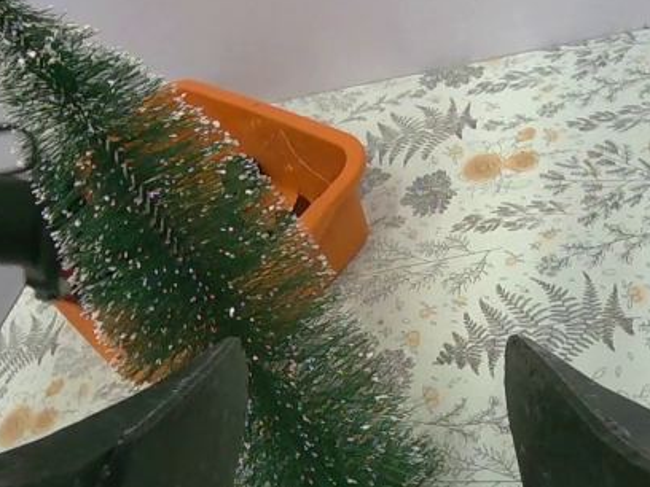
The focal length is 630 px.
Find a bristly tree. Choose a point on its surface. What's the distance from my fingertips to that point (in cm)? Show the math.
Where the fingertips would meet: at (371, 357), depth ≈ 14.9 cm
Bristly tree: at (184, 252), depth ≈ 25.1 cm
Forward = object depth − fingertip depth = 25.1 − 14.9 = 10.2 cm
Right of the fingertips ≈ -7.7 cm
Down from the fingertips ≈ -2.9 cm
Total distance = √(forward² + right² + down²) = √(10.2² + (-7.7)² + (-2.9)²) = 13.1 cm
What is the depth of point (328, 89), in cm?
82.2
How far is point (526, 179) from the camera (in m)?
0.60
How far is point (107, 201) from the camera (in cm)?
23.7
